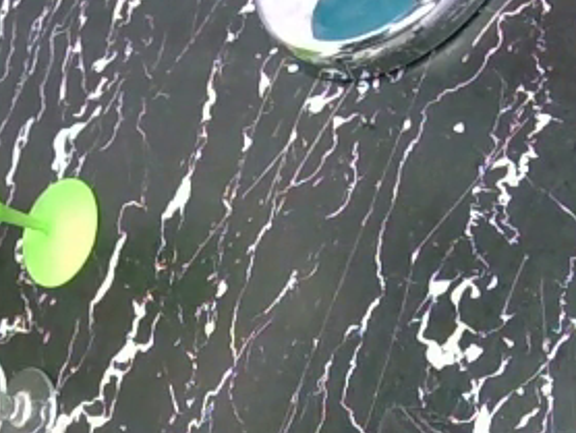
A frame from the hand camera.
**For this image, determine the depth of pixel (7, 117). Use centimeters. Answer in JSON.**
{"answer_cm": 61.1}

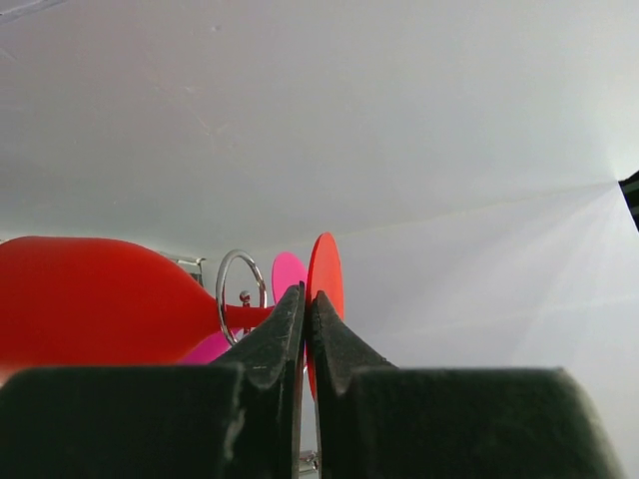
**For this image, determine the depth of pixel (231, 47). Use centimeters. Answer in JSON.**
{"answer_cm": 23.8}

